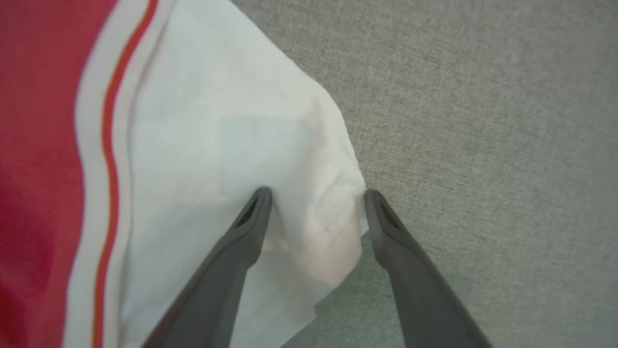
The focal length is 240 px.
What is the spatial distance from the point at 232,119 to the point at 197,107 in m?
0.012

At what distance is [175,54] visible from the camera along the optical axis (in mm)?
80

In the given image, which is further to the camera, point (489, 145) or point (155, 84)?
point (489, 145)

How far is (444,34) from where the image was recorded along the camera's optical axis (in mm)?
93

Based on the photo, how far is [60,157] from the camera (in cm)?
7.8

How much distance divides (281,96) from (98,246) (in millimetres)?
87

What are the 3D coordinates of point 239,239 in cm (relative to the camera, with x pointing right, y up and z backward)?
(-2.3, -2.2, -7.7)

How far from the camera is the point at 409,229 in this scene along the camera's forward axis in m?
0.103

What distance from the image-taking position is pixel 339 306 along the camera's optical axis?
0.104m

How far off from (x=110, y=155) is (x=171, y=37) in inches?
1.81

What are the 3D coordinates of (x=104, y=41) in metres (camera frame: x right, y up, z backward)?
(-0.069, 0.045, -0.077)

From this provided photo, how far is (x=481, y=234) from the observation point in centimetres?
10.9

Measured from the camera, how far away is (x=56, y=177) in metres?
0.079

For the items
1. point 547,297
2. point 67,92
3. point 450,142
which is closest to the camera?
point 67,92

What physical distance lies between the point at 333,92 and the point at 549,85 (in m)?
0.103

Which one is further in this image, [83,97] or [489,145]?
[489,145]

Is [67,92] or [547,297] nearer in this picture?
[67,92]

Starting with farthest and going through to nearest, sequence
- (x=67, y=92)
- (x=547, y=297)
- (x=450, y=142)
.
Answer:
1. (x=547, y=297)
2. (x=450, y=142)
3. (x=67, y=92)

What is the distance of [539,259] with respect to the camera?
118mm

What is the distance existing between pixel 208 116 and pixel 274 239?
5.4cm

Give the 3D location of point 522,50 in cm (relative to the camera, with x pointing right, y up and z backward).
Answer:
(9.4, 5.4, -10.0)

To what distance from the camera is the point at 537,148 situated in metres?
0.107

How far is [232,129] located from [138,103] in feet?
0.107
